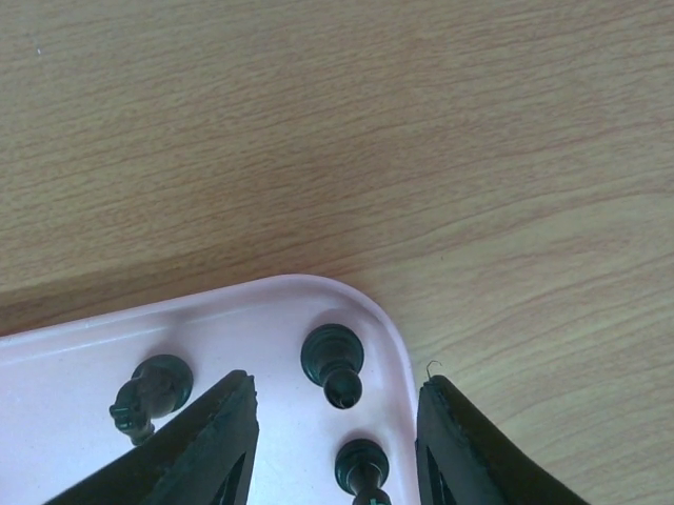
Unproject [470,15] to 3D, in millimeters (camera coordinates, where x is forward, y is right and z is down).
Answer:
(128, 42, -74)

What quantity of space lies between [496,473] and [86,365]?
0.118m

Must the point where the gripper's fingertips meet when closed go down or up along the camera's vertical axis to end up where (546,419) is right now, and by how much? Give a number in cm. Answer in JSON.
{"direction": "down", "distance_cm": 2.5}

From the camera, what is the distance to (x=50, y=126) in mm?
119

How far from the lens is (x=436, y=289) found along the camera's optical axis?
13.5 cm

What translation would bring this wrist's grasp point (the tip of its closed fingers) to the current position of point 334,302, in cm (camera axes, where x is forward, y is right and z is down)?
(3.0, -0.2, -1.9)

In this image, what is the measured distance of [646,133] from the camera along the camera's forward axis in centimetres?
13.7

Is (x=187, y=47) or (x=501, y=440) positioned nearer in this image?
(x=501, y=440)

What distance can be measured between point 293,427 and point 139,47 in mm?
124

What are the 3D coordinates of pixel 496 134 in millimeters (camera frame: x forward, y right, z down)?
(132, 51, -38)

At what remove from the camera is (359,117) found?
0.418ft

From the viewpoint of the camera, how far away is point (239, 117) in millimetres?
124

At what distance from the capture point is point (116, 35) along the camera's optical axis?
119 millimetres

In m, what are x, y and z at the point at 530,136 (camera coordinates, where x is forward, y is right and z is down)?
(0.133, 0.063, -0.038)

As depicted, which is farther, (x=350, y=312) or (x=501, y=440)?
(x=350, y=312)

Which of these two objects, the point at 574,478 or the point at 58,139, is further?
the point at 574,478

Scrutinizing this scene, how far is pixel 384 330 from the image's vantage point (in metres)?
0.121

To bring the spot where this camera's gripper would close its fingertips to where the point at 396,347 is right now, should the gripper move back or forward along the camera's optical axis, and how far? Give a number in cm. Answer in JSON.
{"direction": "forward", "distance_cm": 2.5}

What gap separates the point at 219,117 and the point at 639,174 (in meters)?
0.139

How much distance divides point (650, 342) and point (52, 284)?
0.199m

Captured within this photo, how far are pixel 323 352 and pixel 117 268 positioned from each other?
67 millimetres

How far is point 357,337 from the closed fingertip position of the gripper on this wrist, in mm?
32

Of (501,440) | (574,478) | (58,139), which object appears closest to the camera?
(501,440)

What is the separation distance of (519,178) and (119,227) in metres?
0.127

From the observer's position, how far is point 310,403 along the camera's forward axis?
0.429ft

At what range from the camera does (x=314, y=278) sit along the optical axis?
117mm

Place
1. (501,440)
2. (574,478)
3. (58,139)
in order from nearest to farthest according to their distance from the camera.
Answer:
(501,440)
(58,139)
(574,478)
